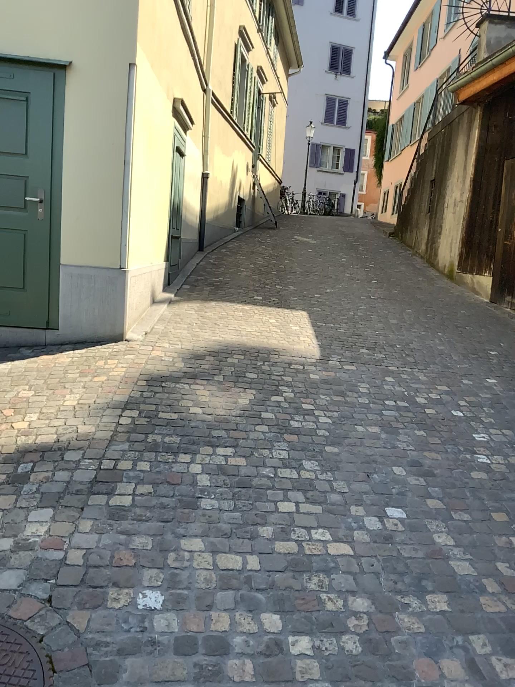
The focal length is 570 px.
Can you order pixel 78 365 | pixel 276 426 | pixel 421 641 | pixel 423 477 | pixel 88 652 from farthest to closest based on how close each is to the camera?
pixel 78 365 → pixel 276 426 → pixel 423 477 → pixel 421 641 → pixel 88 652

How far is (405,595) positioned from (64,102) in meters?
4.27

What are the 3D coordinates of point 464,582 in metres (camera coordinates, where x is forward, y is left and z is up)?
(2.34, -0.84, -0.98)

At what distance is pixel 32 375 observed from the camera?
13.5 ft

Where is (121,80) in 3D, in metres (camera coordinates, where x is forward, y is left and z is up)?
(4.69, 1.13, 2.14)

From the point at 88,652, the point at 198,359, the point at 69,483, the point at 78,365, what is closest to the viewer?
the point at 88,652

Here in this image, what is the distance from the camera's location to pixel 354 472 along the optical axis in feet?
10.3

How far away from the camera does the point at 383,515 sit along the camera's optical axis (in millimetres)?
2762

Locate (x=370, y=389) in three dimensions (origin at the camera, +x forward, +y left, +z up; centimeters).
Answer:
(446, -87, -37)

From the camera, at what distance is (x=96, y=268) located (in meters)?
4.82

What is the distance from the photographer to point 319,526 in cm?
263

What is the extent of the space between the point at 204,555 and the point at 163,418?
132cm

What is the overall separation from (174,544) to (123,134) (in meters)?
3.55

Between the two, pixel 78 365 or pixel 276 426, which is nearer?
pixel 276 426

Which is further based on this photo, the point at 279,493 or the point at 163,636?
the point at 279,493

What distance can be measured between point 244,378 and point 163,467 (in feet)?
4.92

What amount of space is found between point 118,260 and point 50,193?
2.45 ft

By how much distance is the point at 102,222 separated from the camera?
4.77m

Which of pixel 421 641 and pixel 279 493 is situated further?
pixel 279 493

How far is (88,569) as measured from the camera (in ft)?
7.21

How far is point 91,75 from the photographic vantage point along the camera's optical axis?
15.0 feet

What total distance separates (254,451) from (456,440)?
137 centimetres

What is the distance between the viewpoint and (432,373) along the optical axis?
16.4 feet
